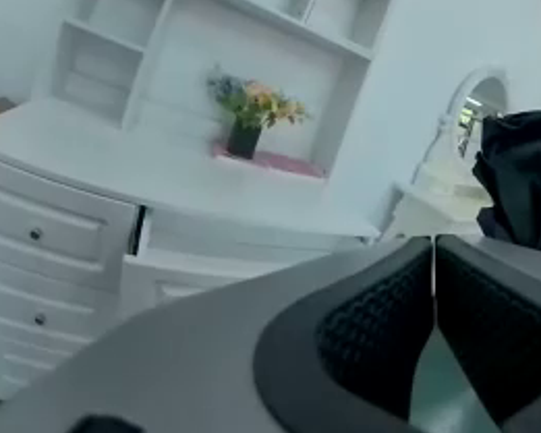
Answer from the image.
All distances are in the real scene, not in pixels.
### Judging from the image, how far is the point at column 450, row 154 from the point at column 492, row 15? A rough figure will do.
94 cm

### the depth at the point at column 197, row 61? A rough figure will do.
112 cm

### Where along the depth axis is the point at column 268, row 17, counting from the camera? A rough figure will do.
100 cm

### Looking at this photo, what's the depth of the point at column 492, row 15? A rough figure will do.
125 cm

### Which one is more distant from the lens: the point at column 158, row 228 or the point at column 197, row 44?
The point at column 197, row 44

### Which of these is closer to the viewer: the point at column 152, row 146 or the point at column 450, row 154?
The point at column 152, row 146

